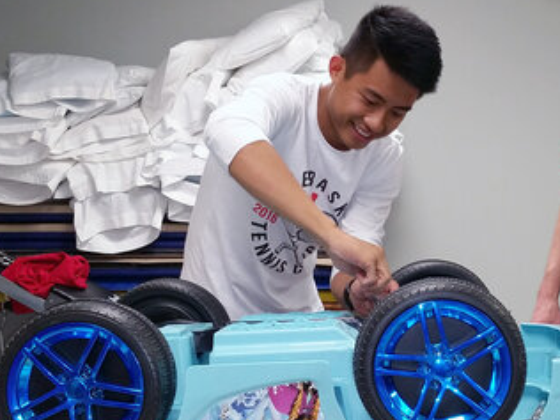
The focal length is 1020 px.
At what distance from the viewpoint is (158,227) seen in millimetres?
3637

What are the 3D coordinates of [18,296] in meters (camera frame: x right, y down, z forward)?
(-0.83, 0.28, 3.34)

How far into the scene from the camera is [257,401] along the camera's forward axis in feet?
4.44

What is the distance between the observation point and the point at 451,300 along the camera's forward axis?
1.22 meters

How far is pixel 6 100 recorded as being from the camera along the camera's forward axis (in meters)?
3.84

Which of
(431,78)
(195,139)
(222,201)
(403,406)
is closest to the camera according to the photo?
(403,406)

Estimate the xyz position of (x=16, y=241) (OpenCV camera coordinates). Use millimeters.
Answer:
(-950, 117, 3790)

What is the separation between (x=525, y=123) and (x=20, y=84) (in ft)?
6.42

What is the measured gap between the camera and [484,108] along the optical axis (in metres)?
4.09

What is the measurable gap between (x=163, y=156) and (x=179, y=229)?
0.88 ft

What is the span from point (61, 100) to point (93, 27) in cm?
60

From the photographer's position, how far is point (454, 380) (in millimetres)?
1228

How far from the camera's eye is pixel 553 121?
406cm

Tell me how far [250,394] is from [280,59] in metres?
2.49

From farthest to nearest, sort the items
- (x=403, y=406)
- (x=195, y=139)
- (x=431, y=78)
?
1. (x=195, y=139)
2. (x=431, y=78)
3. (x=403, y=406)

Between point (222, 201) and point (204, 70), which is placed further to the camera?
point (204, 70)

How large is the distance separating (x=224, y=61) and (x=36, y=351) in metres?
2.56

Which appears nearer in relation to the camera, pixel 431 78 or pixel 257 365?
pixel 257 365

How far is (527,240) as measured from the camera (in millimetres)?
4079

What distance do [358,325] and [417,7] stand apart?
9.30 feet

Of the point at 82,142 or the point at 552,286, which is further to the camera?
the point at 82,142

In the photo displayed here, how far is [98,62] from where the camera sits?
3941mm

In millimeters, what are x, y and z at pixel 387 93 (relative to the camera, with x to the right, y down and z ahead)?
(180, -196, 1700)
